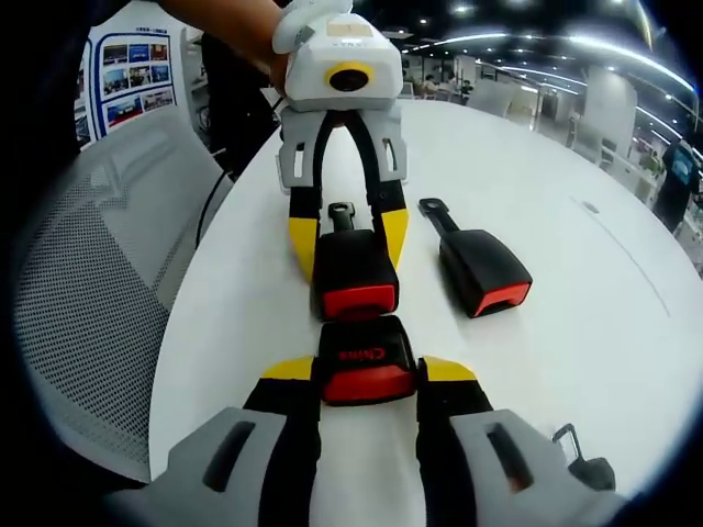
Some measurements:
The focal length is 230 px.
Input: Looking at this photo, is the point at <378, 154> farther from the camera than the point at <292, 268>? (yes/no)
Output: no
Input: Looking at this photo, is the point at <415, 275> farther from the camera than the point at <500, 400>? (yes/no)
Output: yes
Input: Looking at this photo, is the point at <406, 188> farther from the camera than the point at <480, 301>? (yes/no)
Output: yes
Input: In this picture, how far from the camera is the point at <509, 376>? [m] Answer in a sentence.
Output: Its depth is about 0.110 meters.
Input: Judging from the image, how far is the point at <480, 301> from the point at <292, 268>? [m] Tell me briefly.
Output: Roughly 0.147 meters in a straight line.
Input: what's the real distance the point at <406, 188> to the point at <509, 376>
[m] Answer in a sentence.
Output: It comes to 0.248 meters.
